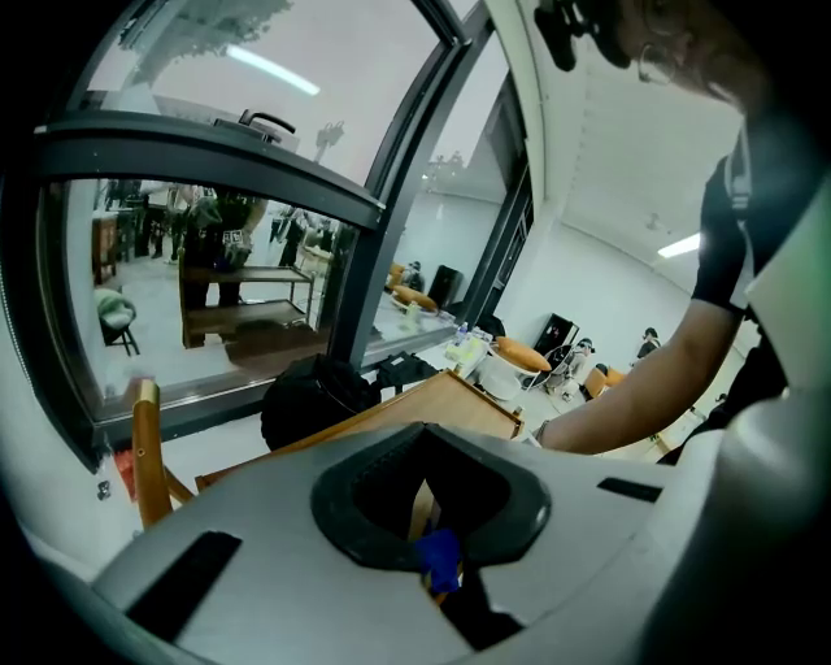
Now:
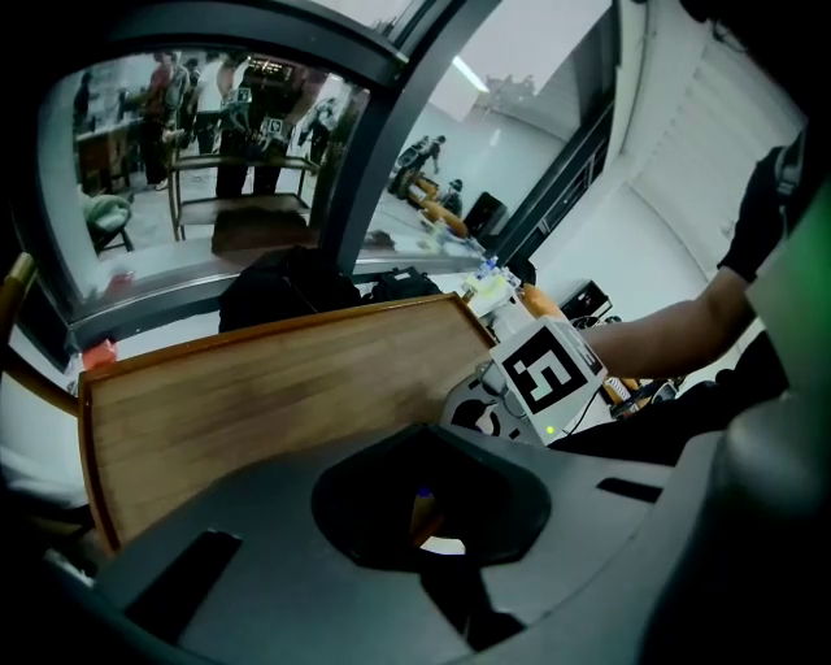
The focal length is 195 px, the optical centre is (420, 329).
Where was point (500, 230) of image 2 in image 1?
[463, 296]
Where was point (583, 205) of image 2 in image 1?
[526, 253]
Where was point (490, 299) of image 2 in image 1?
[471, 359]
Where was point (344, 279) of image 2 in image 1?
[357, 375]
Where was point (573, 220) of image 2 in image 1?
[521, 269]
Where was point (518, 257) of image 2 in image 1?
[485, 316]
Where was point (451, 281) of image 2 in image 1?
[434, 353]
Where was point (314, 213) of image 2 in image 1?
[322, 323]
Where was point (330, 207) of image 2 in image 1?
[337, 318]
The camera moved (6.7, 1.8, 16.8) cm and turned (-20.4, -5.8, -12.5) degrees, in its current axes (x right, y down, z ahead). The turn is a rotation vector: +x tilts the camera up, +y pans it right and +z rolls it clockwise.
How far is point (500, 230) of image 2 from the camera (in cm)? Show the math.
In image 1: (463, 296)
Lens distortion: too large to triangulate
Depth ≈ 165.0 cm
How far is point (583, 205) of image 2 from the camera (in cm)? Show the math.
In image 1: (526, 253)
Lens distortion: too large to triangulate
Depth ≈ 179.0 cm
